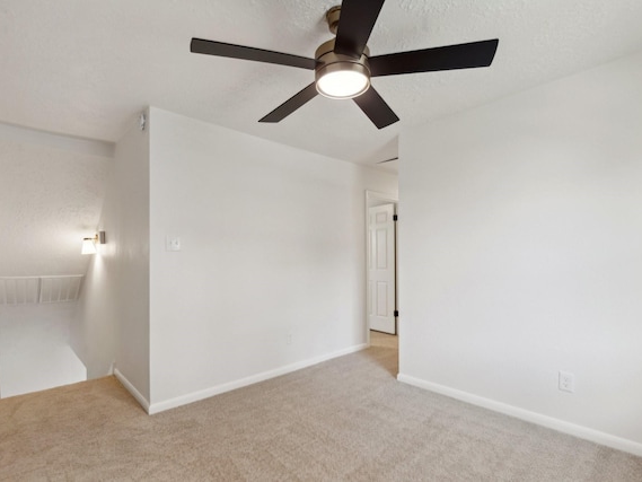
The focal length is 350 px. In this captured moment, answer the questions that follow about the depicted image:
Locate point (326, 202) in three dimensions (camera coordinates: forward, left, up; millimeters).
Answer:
(3900, -64, 429)

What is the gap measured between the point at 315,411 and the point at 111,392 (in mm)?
1795

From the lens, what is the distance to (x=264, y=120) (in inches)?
83.3

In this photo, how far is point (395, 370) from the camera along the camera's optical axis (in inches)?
137

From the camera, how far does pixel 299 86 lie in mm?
2313

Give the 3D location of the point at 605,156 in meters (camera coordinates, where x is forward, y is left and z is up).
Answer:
(2.14, -1.75, 0.52)

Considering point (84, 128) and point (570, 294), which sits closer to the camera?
point (570, 294)

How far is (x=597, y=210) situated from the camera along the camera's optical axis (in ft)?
7.09

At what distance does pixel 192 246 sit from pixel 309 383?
5.23 feet

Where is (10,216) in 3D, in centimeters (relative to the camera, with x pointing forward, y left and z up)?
(368, 325, 26)

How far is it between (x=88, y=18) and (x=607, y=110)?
2.90m

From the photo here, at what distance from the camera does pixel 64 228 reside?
13.3 ft

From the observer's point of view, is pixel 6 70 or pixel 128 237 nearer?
pixel 6 70

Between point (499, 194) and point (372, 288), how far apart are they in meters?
3.01

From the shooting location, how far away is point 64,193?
3668mm

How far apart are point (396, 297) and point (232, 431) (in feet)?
10.6

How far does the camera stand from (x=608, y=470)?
74.3 inches

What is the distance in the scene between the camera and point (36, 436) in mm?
2295

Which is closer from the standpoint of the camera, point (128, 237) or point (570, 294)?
point (570, 294)

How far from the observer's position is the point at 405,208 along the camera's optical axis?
3.18 metres

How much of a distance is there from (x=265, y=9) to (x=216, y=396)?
9.02 ft
